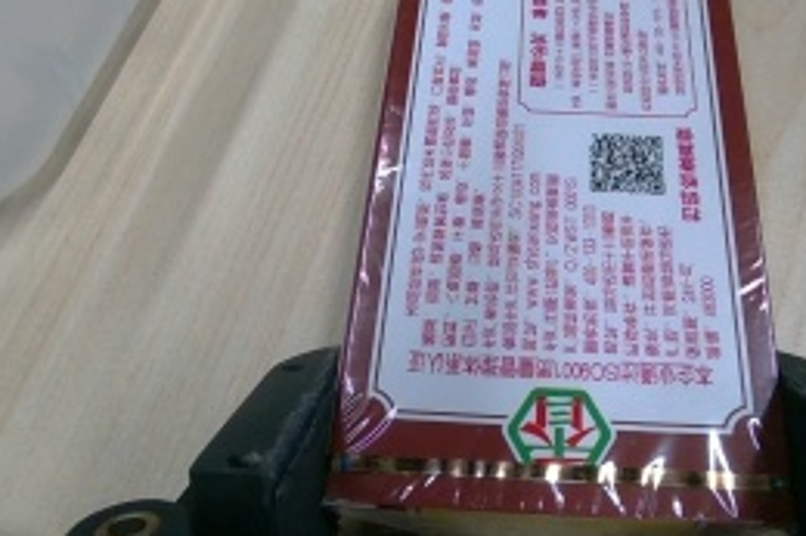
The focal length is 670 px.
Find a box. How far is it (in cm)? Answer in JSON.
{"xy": [562, 413], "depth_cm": 7.5}
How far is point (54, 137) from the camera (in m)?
0.13
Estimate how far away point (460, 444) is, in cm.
7.4
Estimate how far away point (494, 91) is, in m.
0.09
